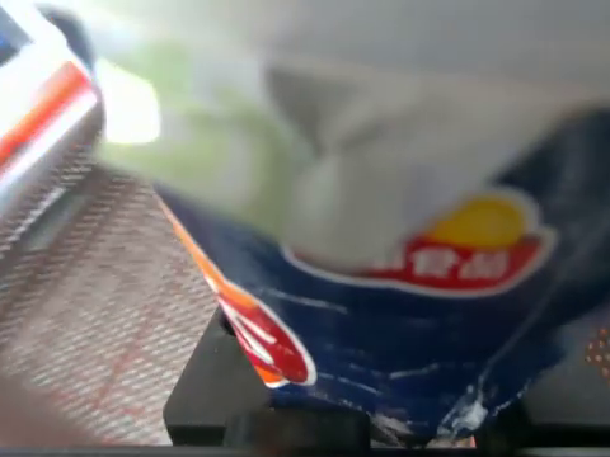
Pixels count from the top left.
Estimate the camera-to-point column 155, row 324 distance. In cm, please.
40.1
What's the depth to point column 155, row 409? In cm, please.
35.7
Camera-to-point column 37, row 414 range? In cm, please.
36.4
